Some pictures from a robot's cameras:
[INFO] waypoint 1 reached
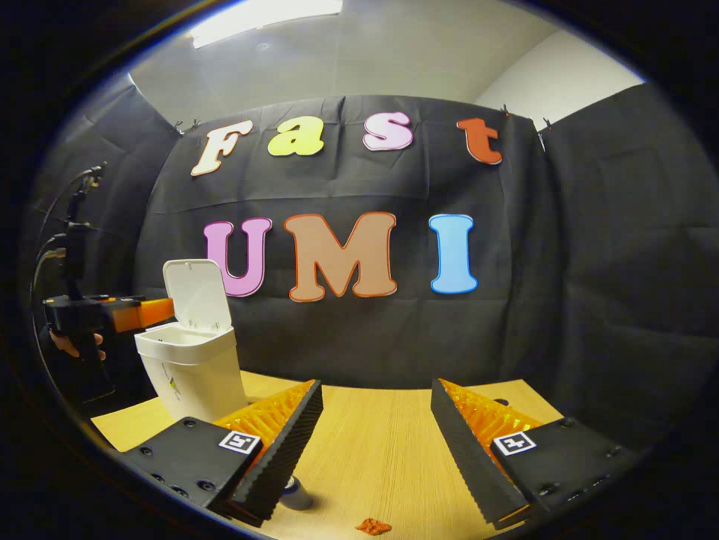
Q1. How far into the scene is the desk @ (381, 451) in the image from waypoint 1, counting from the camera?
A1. 35.3 centimetres

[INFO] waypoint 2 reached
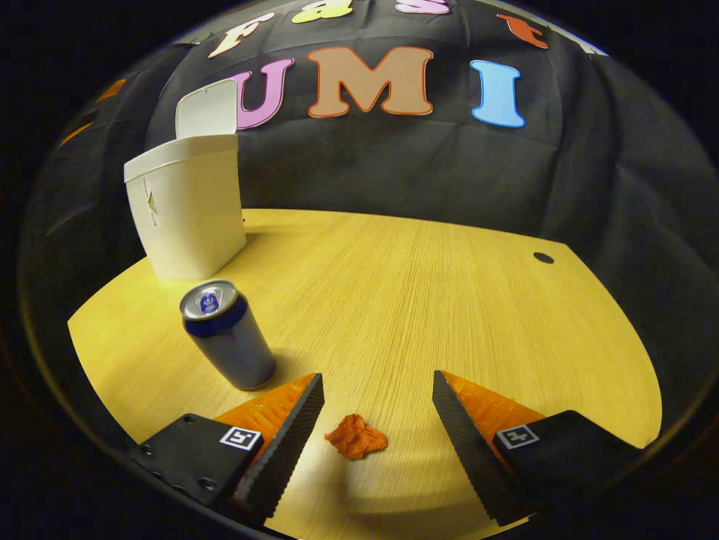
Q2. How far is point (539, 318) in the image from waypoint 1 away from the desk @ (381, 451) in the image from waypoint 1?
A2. 67.5 centimetres

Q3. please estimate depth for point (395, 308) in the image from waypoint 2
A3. 29.2 centimetres

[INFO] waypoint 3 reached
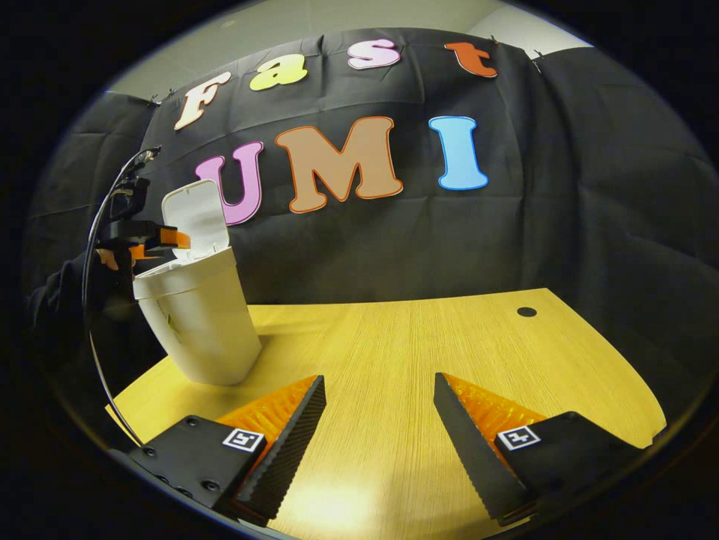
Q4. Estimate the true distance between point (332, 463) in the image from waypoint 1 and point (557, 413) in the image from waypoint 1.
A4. 54.0 centimetres

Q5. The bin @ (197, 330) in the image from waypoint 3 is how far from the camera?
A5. 32.6 centimetres

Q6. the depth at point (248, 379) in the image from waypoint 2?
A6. 17.3 centimetres

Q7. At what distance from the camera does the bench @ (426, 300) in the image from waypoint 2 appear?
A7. 30.5 centimetres

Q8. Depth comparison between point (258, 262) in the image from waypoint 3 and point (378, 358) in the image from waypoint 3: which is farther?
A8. Point (258, 262) in the image from waypoint 3

